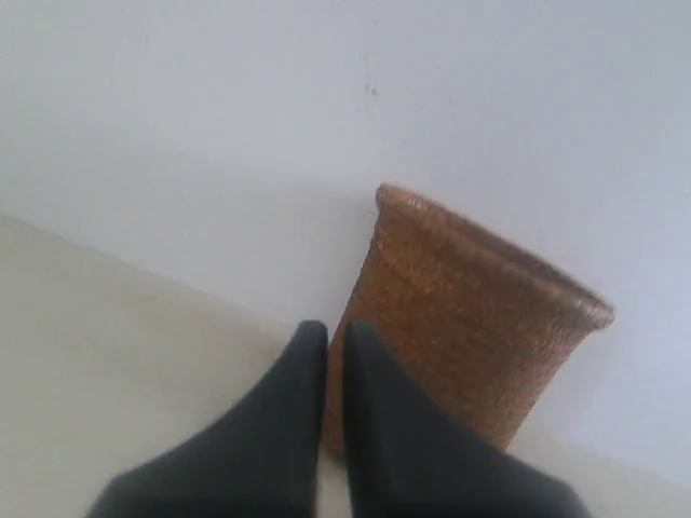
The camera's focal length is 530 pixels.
[INFO] farther from camera (pixel (357, 205) vs the basket @ (475, 325)): Pixel (357, 205)
[INFO] camera-to-pixel (352, 159) distance: 64 centimeters
[INFO] pixel (688, 220) range from camera: 65 centimeters
[INFO] more remote of pixel (108, 16) and pixel (110, 393): Pixel (108, 16)
[INFO] est. distance pixel (110, 393) to the basket @ (475, 325): 32 centimeters
[INFO] pixel (688, 220) ↔ pixel (267, 298) distance: 53 centimeters
[INFO] camera depth of pixel (15, 295): 53 centimeters
[INFO] depth to pixel (267, 298): 70 centimeters
